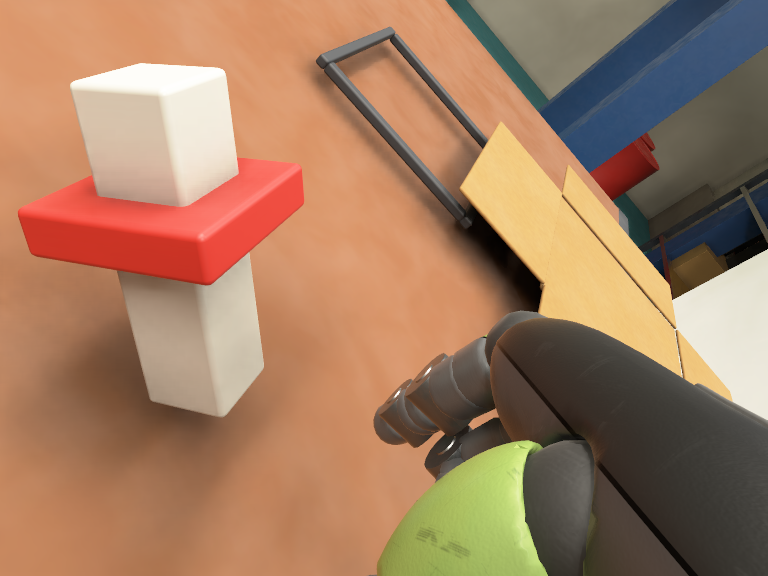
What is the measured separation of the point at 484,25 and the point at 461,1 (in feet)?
0.899

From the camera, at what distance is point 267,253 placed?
28.9 centimetres

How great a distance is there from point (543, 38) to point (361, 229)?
203.37 inches

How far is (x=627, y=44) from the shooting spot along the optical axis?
3304 mm

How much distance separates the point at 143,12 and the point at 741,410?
1.103ft

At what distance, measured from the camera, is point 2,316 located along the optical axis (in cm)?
18.8

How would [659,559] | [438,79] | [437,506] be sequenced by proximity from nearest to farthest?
[659,559]
[437,506]
[438,79]

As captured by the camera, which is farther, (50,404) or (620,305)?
(620,305)

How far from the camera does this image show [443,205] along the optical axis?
0.431 meters

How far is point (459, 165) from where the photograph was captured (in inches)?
20.43

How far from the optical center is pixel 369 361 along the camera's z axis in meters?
0.299

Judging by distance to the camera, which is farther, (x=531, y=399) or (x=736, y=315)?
(x=736, y=315)

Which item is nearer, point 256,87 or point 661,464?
point 661,464

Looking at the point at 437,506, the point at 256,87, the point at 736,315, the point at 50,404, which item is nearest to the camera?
the point at 437,506

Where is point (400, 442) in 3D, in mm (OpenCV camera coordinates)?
(5, 50, 196)

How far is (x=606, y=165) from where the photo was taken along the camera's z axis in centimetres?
405.6

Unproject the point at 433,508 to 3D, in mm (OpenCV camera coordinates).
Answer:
(7, 33, 91)

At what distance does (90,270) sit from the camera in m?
0.218

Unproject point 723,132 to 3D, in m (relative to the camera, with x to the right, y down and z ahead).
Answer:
(2.723, -1.247, 4.856)

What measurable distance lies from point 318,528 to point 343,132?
0.865 ft

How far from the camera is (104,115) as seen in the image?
0.146m

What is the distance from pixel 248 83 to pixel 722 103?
17.574ft

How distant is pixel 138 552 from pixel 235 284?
0.084 metres
